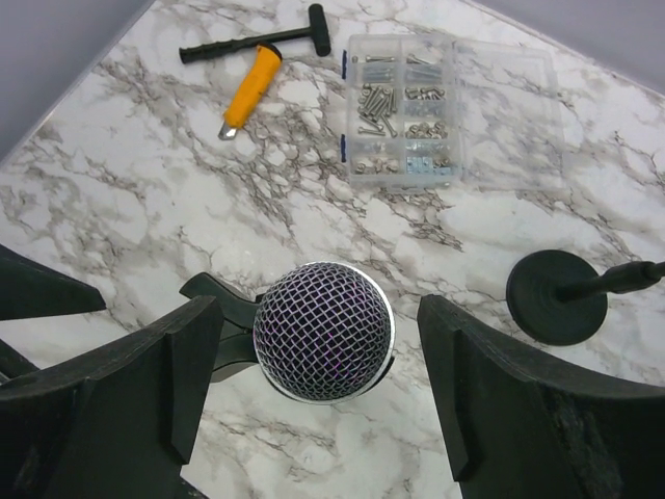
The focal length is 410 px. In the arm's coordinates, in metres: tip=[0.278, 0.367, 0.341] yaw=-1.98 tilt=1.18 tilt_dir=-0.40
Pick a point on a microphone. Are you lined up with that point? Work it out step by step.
Microphone: pixel (319, 330)
Going straight down, the gripper lands at: (318, 305)
Error right in the picture ≈ 0.001 m
Error up in the picture ≈ -0.010 m
Picture right, in the arm's axes = (cos(yaw), sin(yaw)) = (cos(-1.98), sin(-1.98)) = (-0.398, -0.917)
Picture up, in the arm's axes = (-sin(yaw), cos(yaw)) = (0.917, -0.398)
Move = error right × picture right + error up × picture up = 0.001 × (-0.398, -0.917) + (-0.010) × (0.917, -0.398) = (-0.010, 0.003) m
Target = tip + move = (0.278, 0.367) + (-0.010, 0.003) = (0.268, 0.370) m
Distance to move = √((-0.010)² + 0.003²) = 0.010 m
Lined up (within 0.02 m)? 0.010 < 0.02, so yes
